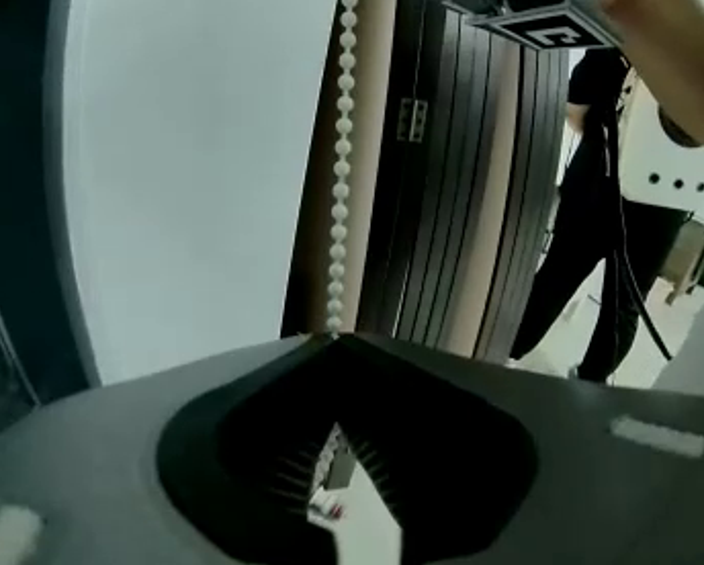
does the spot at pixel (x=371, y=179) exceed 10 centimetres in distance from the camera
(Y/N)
Y

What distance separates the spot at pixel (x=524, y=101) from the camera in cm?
43.7

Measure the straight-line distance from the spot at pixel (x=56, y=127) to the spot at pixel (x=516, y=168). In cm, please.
65.9

